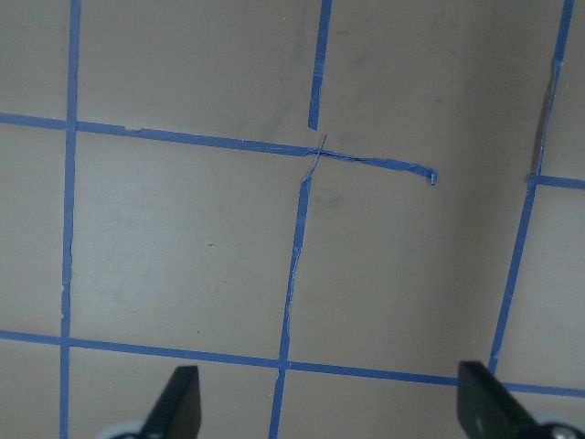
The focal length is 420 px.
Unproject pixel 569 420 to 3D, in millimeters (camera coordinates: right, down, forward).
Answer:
(326, 236, 499)

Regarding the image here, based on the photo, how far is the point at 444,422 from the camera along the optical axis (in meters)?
0.499

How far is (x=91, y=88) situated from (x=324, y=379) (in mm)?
400

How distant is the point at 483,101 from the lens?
1.419ft

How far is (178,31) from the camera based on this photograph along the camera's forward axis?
41.7 centimetres

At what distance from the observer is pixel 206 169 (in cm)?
44.2

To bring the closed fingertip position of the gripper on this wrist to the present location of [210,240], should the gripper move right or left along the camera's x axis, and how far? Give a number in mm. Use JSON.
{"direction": "left", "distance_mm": 101}

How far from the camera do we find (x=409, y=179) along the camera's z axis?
0.446 meters

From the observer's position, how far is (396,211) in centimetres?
45.3

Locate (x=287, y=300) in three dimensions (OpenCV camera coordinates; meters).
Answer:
(-0.007, 0.088, 0.470)

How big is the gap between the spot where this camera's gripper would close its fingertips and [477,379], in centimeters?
5.4

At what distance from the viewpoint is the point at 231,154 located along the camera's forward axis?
0.440m

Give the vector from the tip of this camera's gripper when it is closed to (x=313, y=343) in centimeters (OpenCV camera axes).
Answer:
(1.0, 8.0, 31.9)

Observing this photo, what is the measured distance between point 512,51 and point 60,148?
46.9 cm

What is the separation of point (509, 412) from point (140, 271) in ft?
1.362

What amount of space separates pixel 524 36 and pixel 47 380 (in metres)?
0.633

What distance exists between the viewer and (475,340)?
480mm

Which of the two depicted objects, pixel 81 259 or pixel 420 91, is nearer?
pixel 420 91

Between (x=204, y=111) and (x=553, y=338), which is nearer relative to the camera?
(x=204, y=111)

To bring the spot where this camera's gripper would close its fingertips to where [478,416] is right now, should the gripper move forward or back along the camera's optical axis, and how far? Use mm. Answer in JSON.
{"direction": "back", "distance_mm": 32}

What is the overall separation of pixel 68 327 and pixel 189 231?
7.01 inches

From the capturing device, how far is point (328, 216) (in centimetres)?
45.3

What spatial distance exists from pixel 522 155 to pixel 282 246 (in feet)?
0.882

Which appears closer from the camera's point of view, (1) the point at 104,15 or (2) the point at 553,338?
(1) the point at 104,15

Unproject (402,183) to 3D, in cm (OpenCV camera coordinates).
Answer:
(11.5, -4.0, 44.7)
